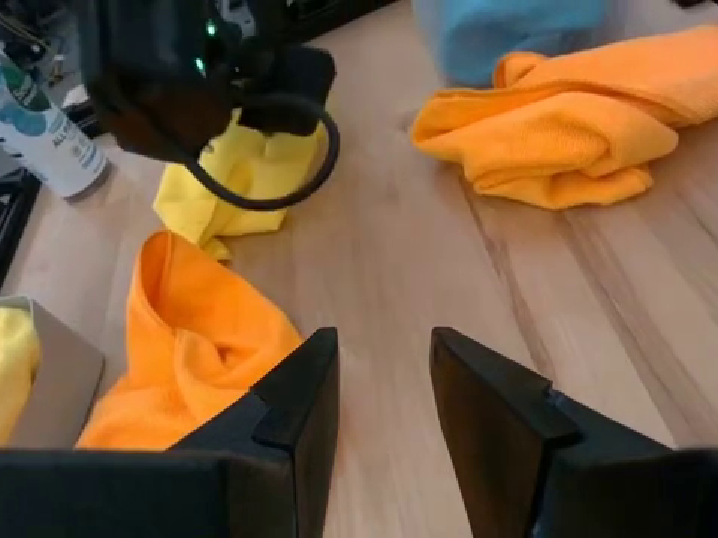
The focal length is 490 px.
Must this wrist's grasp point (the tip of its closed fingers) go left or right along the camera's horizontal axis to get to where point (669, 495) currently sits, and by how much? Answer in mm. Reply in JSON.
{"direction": "right", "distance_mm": 19}

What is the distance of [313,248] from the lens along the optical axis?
0.394 meters

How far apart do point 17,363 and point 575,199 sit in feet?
1.281

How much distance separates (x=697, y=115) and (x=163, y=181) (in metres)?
0.427

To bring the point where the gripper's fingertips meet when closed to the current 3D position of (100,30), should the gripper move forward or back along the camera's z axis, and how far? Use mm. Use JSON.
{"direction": "forward", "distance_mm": 99}

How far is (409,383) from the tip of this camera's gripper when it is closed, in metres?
0.201

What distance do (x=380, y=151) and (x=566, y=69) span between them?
164 millimetres

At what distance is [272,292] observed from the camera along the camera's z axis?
382 mm

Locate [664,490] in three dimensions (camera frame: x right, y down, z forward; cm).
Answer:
(2.5, 1.9, 4.1)

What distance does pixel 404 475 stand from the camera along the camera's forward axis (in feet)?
0.890

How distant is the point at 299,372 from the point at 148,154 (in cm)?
22.9

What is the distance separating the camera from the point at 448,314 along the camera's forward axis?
0.321m

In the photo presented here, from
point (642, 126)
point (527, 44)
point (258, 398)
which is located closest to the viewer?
point (258, 398)

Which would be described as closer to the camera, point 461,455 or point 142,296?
point 461,455

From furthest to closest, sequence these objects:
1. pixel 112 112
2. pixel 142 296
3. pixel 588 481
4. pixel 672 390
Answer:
pixel 142 296, pixel 672 390, pixel 112 112, pixel 588 481

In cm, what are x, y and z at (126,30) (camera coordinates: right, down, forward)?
(-10.4, -10.7, 21.3)

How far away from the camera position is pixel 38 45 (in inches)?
140.74

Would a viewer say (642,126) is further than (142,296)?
No

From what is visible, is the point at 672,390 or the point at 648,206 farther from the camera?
the point at 648,206

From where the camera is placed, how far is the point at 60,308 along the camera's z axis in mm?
460

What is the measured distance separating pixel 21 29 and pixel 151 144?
14.566ft

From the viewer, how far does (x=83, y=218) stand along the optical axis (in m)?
0.538

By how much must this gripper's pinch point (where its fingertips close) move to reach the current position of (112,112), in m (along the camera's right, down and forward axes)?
(-0.124, -0.095, 0.117)

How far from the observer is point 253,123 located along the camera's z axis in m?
0.343

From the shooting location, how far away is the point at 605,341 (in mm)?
278

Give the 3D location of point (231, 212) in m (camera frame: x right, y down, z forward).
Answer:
(-0.111, -0.048, 0.415)

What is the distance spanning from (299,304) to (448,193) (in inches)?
5.63
